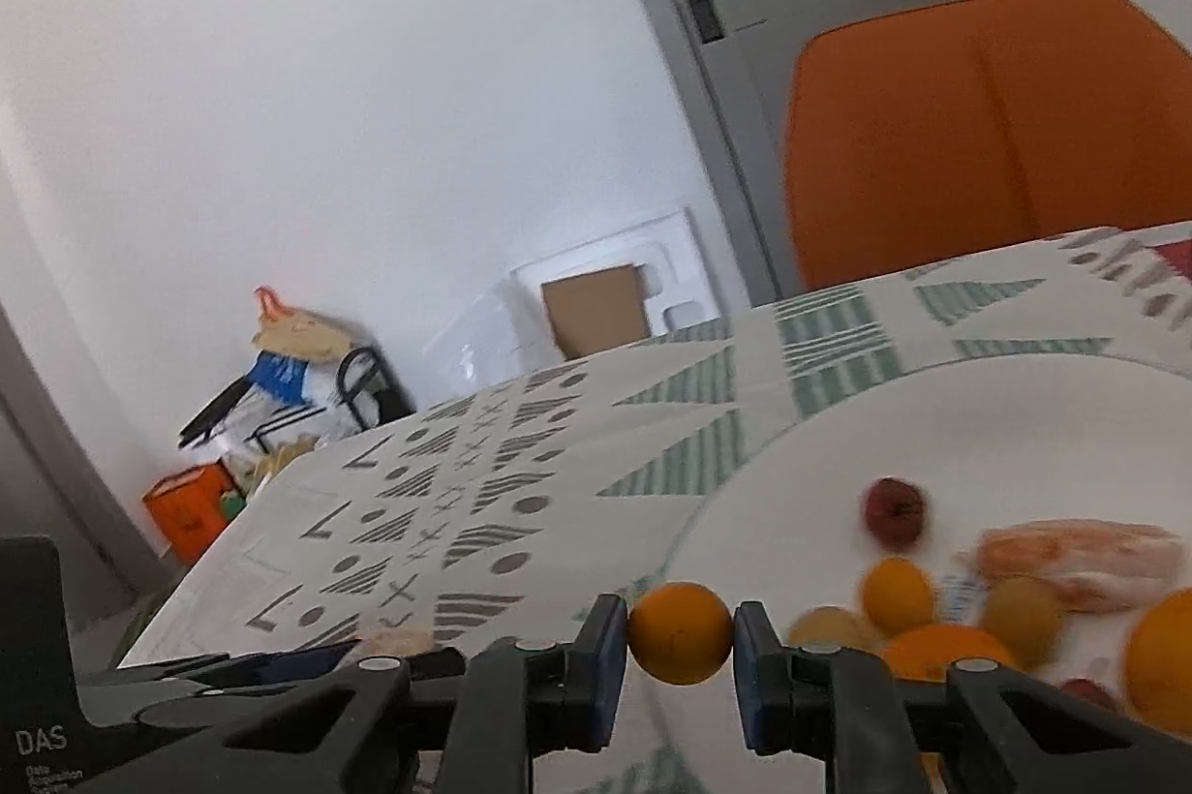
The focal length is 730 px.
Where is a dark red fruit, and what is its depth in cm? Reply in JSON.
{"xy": [894, 510], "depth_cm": 23.2}
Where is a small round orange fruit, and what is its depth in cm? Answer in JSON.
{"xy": [682, 631], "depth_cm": 12.1}
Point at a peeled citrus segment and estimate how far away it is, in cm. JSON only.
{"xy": [1080, 557], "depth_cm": 18.3}
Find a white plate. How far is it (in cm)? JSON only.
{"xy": [1004, 403], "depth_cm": 24.5}
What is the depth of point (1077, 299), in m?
0.335
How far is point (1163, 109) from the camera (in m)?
0.514
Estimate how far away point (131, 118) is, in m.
1.491
